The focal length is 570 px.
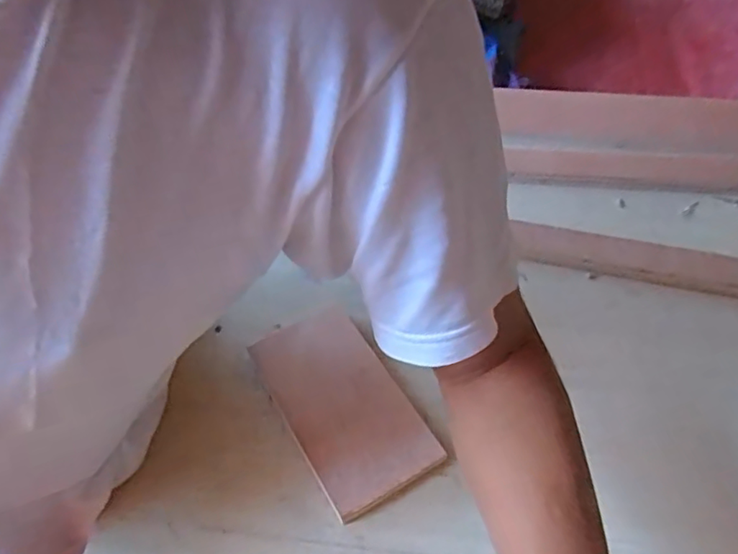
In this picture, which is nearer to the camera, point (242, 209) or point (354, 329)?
point (242, 209)

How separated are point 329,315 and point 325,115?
34.9 centimetres

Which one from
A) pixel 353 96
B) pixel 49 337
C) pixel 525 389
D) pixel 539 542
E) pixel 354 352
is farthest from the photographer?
pixel 354 352

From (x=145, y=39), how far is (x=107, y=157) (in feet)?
0.133

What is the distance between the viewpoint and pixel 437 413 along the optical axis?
48.8cm

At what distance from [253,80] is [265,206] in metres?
0.053

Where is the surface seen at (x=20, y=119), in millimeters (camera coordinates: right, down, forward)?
(-106, -48, 173)

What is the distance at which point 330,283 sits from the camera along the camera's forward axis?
0.548 m

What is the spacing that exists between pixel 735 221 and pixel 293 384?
1.702ft

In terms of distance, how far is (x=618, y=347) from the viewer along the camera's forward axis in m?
0.548

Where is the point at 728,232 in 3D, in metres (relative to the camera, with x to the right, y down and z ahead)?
(0.393, -0.049, 0.622)

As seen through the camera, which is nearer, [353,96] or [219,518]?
[353,96]

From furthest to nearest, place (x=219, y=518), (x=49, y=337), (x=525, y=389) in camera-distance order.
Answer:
(x=219, y=518), (x=525, y=389), (x=49, y=337)

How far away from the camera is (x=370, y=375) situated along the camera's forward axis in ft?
1.681

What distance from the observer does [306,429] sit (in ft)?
1.604

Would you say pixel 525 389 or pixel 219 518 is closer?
pixel 525 389

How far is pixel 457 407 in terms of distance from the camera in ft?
1.182

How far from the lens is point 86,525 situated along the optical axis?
459 millimetres

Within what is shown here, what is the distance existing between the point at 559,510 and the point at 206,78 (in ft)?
0.896

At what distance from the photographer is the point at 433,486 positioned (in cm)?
47.4

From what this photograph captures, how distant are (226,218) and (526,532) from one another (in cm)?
22.9

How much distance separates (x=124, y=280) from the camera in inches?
8.98

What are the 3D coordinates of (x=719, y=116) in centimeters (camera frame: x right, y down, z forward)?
(45.8, -20.9, 74.3)
